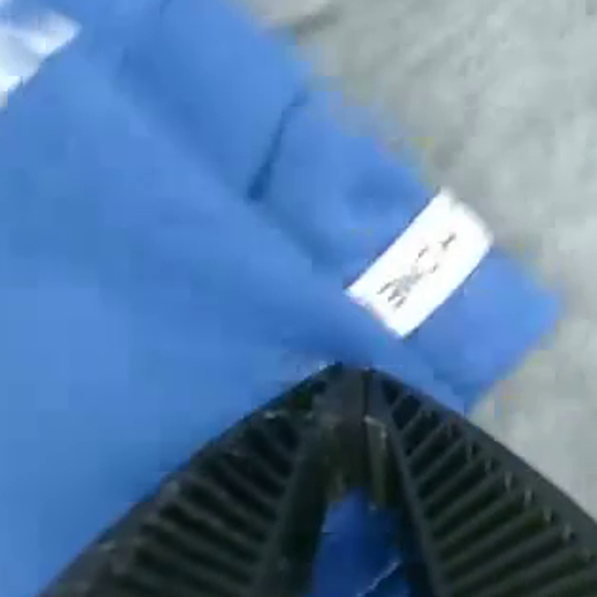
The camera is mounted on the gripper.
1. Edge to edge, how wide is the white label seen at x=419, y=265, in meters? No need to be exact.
0.01 meters
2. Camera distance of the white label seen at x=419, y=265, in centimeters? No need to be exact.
12 centimeters
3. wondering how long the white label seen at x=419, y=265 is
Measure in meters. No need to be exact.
0.02 meters
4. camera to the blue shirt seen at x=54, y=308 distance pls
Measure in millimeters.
120 millimeters
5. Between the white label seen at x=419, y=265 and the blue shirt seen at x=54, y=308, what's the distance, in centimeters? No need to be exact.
5 centimeters
